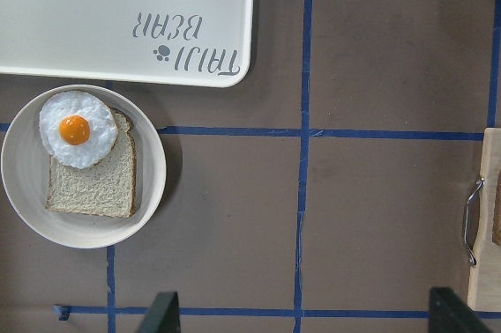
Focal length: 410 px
### Side offset from my fingertips to the egg located at (78,126)?
23.8cm left

### Advance the TCP 13cm along its approach direction: would it remain short of the egg located at (78,126)? Answer yes or no.
Yes

### What's the image-vertical offset of the egg located at (78,126) from the gripper's line in the wrist camera?
5.7cm up

